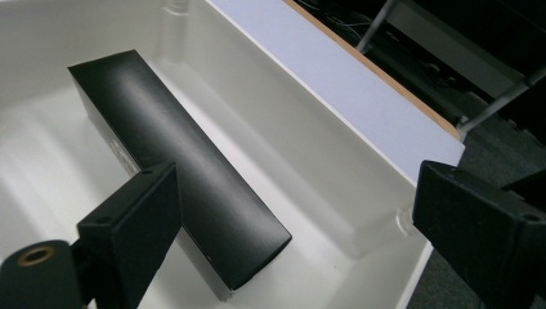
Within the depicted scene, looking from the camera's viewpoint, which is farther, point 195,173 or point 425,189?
point 195,173

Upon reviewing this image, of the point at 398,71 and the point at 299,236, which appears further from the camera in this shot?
the point at 398,71

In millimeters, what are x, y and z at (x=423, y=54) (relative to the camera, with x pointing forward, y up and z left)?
(1920, 688, -1038)

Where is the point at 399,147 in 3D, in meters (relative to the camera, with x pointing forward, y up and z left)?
(0.343, 0.008, -0.156)

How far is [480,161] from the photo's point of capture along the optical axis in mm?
1536

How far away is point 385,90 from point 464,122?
1.51 meters

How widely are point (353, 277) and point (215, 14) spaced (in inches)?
9.63

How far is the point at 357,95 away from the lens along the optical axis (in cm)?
37.1

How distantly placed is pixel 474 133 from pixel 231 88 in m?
1.88

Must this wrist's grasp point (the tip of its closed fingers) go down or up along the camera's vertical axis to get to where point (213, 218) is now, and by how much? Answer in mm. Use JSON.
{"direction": "down", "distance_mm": 31}

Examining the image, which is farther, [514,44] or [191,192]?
[514,44]

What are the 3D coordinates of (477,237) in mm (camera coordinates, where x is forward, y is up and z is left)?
(69, -21, -51)

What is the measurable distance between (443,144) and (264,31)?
0.29 m

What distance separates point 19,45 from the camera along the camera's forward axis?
193 mm

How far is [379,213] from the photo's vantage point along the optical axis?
0.22m

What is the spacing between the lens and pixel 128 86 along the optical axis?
19.4 cm

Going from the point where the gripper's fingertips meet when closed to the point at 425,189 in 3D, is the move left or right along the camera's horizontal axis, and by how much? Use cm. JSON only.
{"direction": "right", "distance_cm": 4.0}

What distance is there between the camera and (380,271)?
192 millimetres

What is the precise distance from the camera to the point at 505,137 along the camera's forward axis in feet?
5.79

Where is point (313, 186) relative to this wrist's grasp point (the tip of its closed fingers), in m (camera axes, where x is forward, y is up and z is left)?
(0.146, -0.023, -0.029)

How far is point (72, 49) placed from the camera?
0.726 ft

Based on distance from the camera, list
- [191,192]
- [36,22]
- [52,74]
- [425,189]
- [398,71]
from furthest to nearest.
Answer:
[398,71]
[52,74]
[36,22]
[191,192]
[425,189]

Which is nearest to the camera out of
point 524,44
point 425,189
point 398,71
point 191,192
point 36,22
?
point 425,189

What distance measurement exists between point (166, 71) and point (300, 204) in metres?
0.19

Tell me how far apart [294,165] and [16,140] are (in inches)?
8.59

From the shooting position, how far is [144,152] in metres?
0.17

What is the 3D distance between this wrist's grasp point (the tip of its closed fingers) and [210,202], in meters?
0.07
